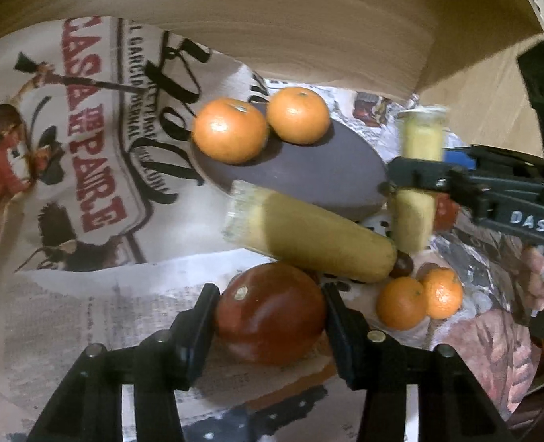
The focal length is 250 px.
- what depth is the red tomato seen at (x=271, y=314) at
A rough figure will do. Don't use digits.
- Eighty-five millimetres.
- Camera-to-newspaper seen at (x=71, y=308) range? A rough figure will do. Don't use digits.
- One hundred one millimetres.
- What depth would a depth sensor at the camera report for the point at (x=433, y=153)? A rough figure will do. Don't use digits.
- One hundred twenty-five millimetres.
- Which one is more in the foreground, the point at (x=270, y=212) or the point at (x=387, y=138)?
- The point at (x=270, y=212).
